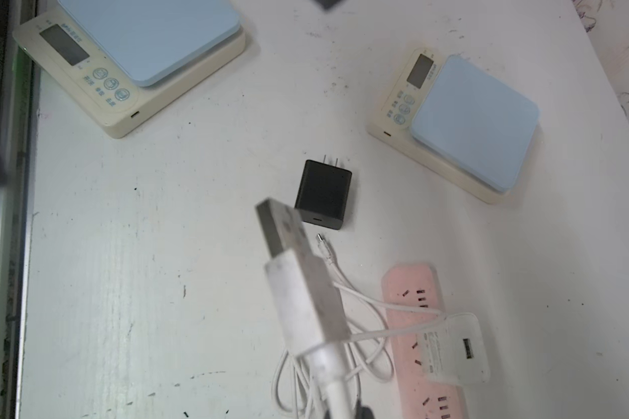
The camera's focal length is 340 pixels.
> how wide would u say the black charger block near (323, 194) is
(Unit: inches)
1.8 in.
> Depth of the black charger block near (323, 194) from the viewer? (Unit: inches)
12.5 in.
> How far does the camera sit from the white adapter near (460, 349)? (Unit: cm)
23.8 cm.
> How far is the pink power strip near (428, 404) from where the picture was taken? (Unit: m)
0.278 m.
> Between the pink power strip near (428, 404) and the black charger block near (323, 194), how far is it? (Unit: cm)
19.1 cm.
